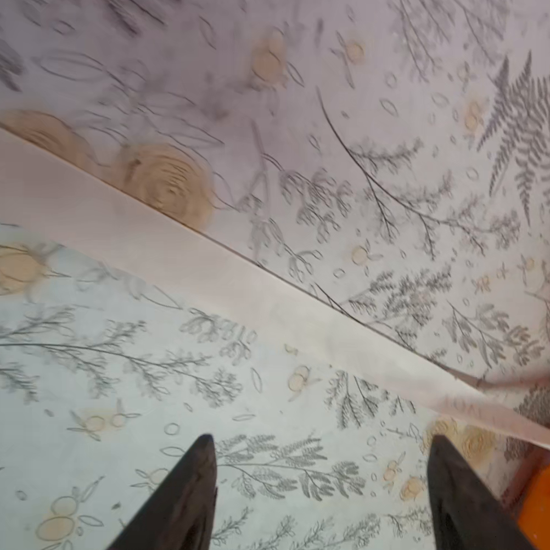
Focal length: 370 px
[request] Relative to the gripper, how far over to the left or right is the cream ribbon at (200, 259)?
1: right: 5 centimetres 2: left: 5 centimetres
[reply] 2: left: 5 centimetres
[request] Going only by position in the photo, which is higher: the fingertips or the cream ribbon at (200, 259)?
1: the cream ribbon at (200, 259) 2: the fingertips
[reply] 1: the cream ribbon at (200, 259)
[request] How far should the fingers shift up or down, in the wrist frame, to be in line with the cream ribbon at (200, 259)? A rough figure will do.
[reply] Up: 1 centimetre.
